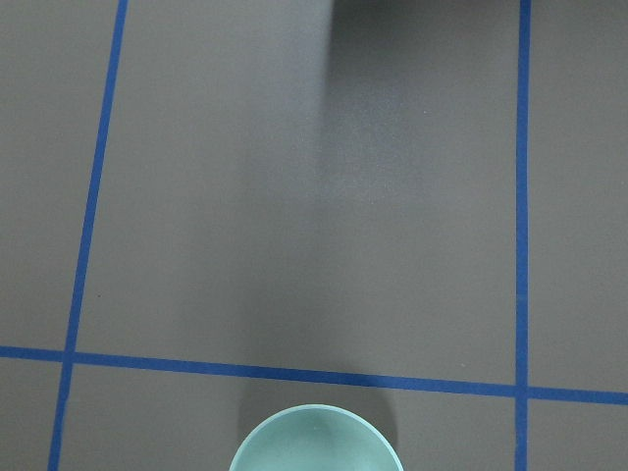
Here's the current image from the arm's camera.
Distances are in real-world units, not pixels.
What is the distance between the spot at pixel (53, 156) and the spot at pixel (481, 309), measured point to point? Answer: Somewhere around 43.1 cm.
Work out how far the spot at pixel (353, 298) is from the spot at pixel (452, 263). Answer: approx 9.4 cm
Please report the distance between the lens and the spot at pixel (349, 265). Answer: About 41.1 cm from the camera.
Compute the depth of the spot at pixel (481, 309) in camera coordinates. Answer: I'd say 39.7 cm.
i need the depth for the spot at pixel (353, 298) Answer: Somewhere near 40.6 cm.
